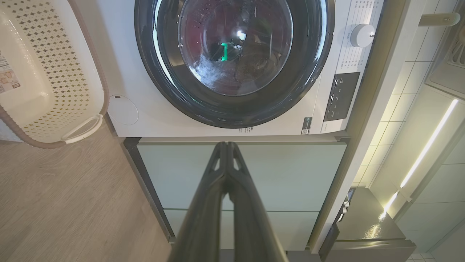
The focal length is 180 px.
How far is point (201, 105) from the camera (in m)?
0.527
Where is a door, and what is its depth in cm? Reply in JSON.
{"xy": [232, 112], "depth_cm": 54.2}
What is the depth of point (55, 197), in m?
0.448
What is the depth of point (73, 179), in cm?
50.7
